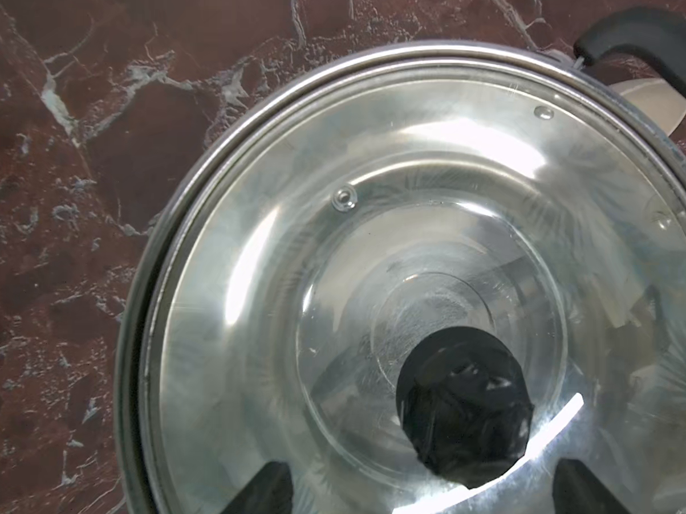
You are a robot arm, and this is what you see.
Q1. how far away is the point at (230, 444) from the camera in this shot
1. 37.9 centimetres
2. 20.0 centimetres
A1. 2

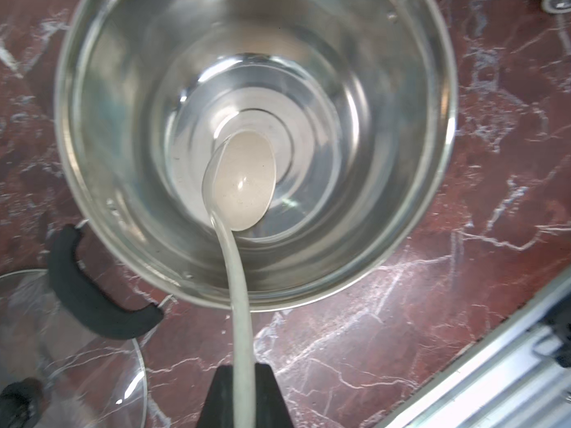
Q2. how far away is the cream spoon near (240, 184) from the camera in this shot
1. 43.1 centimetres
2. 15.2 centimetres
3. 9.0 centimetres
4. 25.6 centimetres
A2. 4

